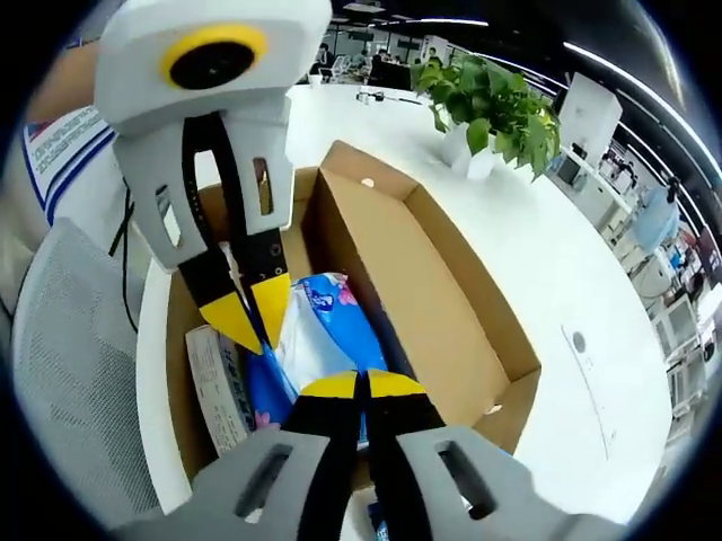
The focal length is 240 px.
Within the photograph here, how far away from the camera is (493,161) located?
0.473 meters

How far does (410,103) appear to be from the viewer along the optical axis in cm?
98.3

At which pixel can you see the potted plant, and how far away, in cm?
[490,107], 32.9 cm

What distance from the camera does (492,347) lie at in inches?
8.85

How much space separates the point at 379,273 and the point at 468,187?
401mm

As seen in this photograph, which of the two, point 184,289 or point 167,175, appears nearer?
point 167,175

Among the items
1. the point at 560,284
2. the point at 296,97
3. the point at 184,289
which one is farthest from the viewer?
the point at 296,97

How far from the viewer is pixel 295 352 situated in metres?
0.139

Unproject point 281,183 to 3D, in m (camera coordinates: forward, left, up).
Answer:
(0.101, 0.037, 0.039)

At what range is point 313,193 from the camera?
27.2 cm

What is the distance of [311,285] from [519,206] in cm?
53.0

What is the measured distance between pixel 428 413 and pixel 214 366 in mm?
144

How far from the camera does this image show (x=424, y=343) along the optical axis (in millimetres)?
154

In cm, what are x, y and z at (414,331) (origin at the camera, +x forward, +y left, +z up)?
(15.5, -3.6, -4.5)

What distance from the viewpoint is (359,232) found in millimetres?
202

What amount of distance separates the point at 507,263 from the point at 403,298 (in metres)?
0.257

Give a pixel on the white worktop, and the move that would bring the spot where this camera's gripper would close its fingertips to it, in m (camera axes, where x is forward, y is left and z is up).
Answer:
(564, 271), offset (0.221, -0.395, 0.047)

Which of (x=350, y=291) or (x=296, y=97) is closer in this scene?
(x=350, y=291)

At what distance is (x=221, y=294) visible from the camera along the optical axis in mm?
95
